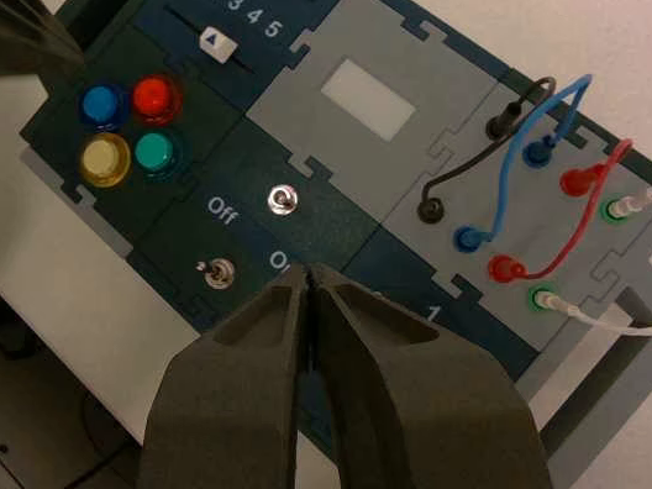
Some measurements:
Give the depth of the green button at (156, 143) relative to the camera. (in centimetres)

Approximately 30.2 cm.

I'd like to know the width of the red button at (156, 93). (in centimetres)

Looks like 2.7 cm.

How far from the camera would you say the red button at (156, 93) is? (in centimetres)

Depth: 30.6 cm.

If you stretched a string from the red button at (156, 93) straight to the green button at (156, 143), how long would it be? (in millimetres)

Looks like 30 mm.

